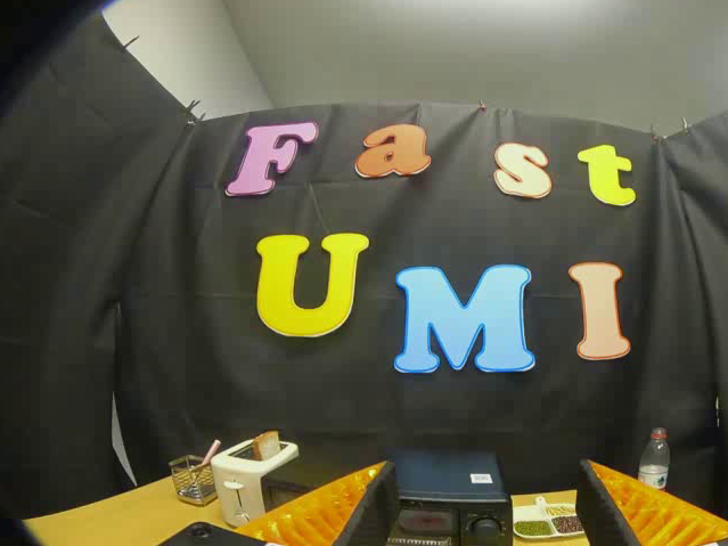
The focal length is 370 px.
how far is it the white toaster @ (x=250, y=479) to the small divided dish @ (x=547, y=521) 54.1 centimetres
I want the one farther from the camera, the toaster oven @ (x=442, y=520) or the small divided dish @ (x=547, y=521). the small divided dish
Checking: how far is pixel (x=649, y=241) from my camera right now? 91.6 centimetres
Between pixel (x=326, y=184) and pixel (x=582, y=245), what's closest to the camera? pixel (x=582, y=245)
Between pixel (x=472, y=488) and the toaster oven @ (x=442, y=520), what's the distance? 6.9 centimetres
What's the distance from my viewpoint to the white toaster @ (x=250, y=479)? 52.4 centimetres
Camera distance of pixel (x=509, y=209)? 104.5 centimetres
